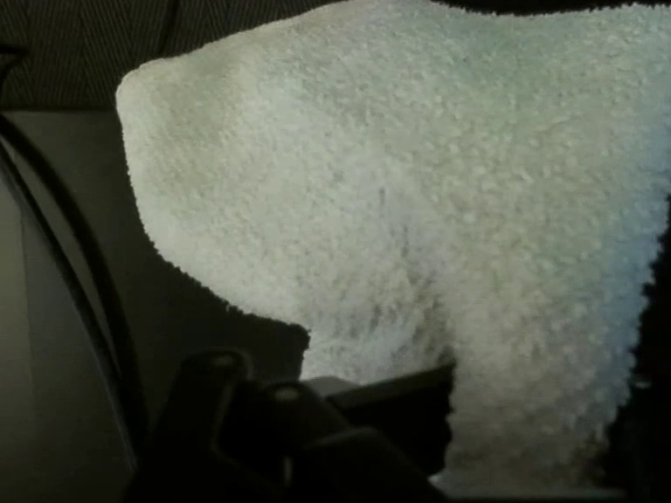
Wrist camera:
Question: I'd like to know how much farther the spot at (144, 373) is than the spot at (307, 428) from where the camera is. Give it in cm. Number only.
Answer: 24.3

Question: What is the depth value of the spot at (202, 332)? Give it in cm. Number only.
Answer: 34.2

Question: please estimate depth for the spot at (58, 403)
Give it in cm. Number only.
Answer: 35.1

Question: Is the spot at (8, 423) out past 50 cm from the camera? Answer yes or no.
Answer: no

